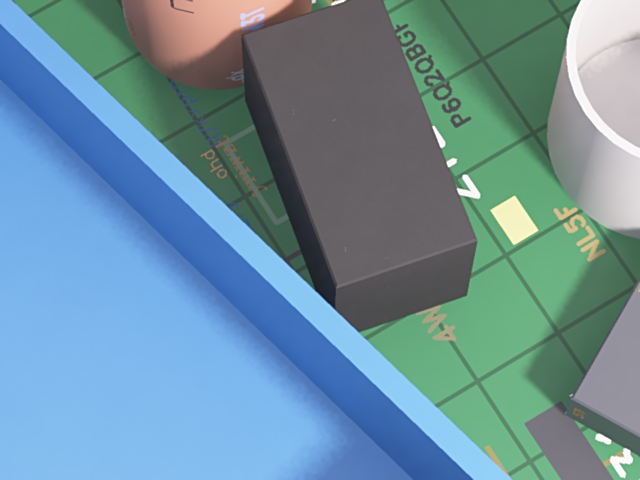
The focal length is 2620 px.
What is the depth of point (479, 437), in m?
0.94
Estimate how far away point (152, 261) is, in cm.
95.4
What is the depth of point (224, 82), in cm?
96.6
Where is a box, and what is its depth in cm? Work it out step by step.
Position in the image: (358, 163)
Edge pixels: (303, 14), (414, 313)
Apparent size = √((414 - 303)² + (313 - 14)²) = 319 px
Actual size ≈ 11.6 cm
Depth = focal length × actual size / apparent size = 2620 × 11.6 / 319 = 95.3 cm
